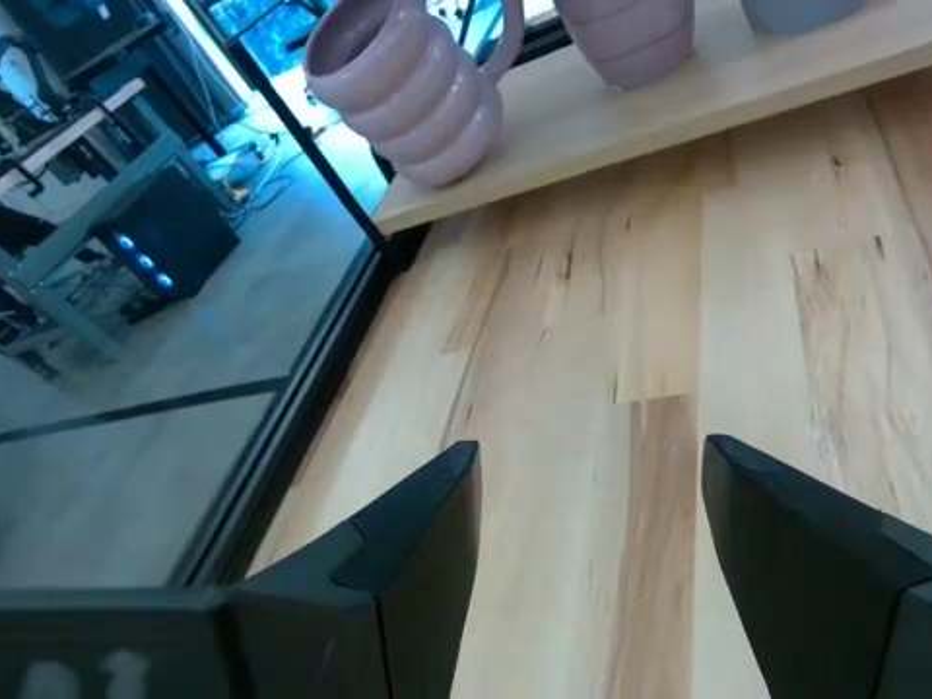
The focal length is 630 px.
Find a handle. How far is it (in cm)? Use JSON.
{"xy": [505, 55], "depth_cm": 39.6}
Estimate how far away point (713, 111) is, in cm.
33.8
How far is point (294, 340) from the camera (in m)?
2.269
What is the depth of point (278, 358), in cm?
222.6
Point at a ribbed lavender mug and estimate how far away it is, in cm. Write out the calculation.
Position in the image: (410, 90)
Endpoints: (313, 93), (498, 93)
Size in pixels = 498 - 313 = 185 px
Physical size ≈ 11.5 cm
Distance from the camera = focal length * physical size / size in pixels = 630 * 11.5 / 185 = 39.2 cm
